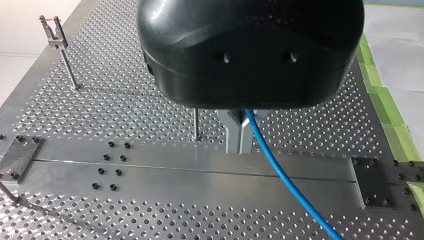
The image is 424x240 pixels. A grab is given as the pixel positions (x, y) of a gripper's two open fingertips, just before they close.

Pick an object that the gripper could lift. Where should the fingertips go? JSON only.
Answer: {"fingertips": [[40, 26], [72, 33]]}

